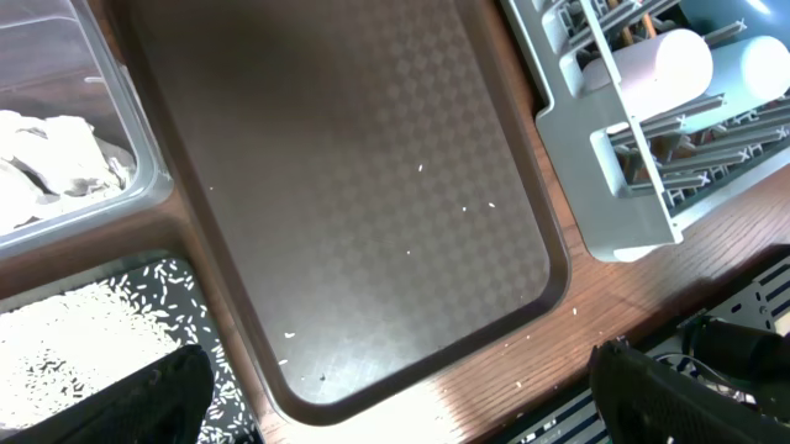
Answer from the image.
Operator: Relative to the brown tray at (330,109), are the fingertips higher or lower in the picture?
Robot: lower
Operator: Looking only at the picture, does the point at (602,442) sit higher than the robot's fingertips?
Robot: no
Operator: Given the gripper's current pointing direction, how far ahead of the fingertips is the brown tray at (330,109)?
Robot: 28.4 cm
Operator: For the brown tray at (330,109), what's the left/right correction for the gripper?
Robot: 5.9 cm left
